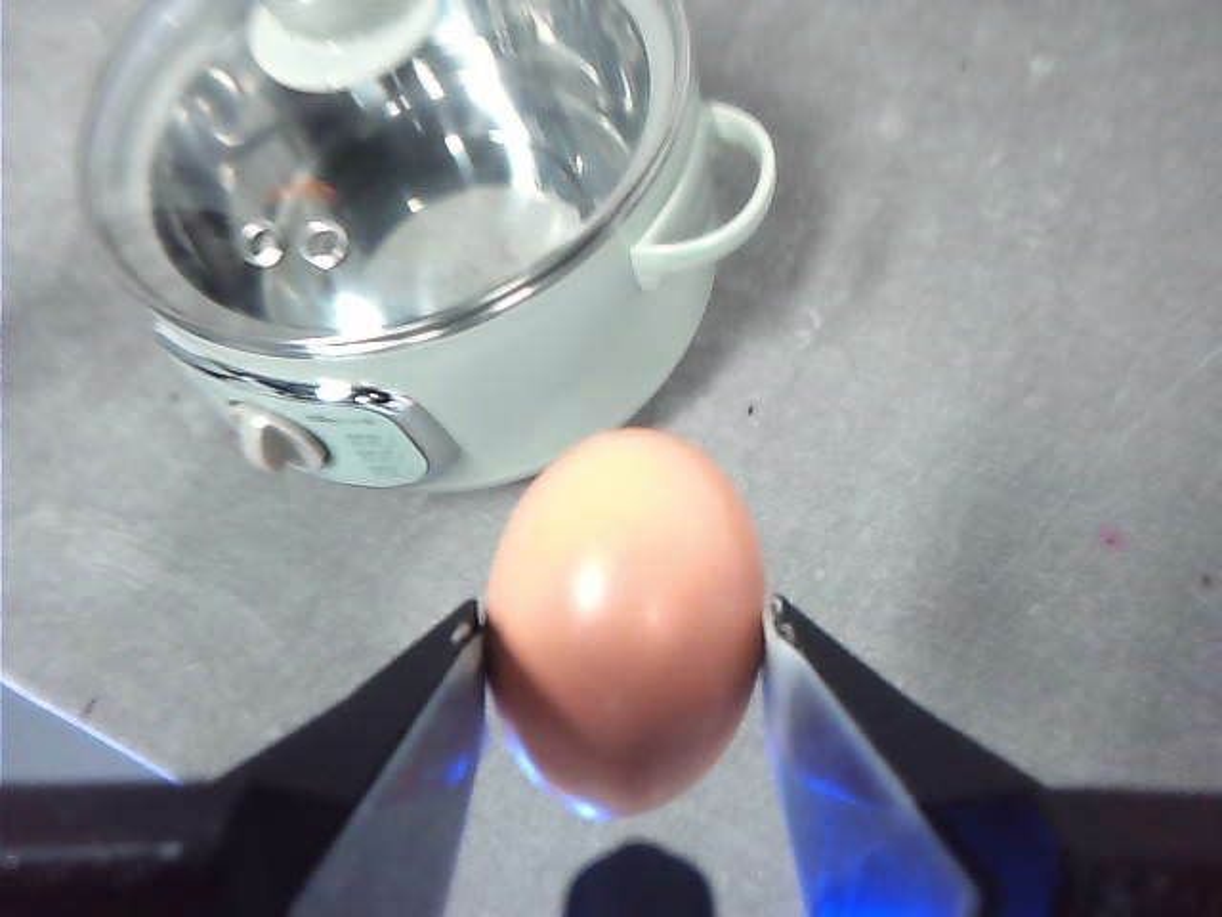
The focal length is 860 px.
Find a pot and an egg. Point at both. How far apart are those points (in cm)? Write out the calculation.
Pot: pixel (459, 363), depth ≈ 29.7 cm
Egg: pixel (623, 614), depth ≈ 10.9 cm
Difference in the image plane ≈ 7.7 cm
Depth difference = 29.7 - 10.9 = 18.8 cm
Total distance = √(difference in the image plane² + depth difference²) = √(7.7² + 18.8²) = 20.3 cm
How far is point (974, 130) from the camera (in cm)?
45.6
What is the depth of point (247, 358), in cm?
29.6
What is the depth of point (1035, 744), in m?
0.329
